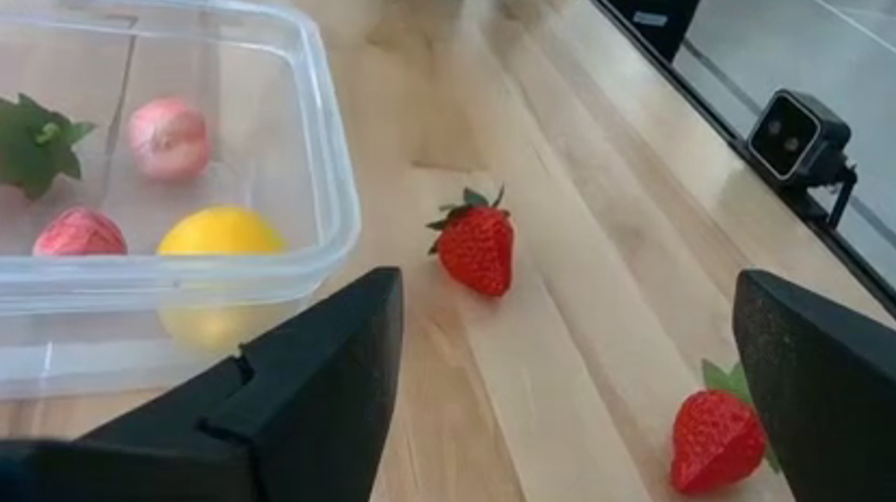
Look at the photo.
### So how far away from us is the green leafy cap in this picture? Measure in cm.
about 26.3 centimetres

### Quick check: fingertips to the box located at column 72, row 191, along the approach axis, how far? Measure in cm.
about 16.4 centimetres

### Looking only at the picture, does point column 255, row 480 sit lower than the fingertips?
yes

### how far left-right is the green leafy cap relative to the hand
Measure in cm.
left: 19.5 centimetres

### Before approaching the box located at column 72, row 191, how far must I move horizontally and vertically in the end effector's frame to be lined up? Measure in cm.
left: 18.6 centimetres and down: 4.6 centimetres

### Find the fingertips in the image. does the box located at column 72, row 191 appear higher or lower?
higher

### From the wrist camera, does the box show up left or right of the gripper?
left

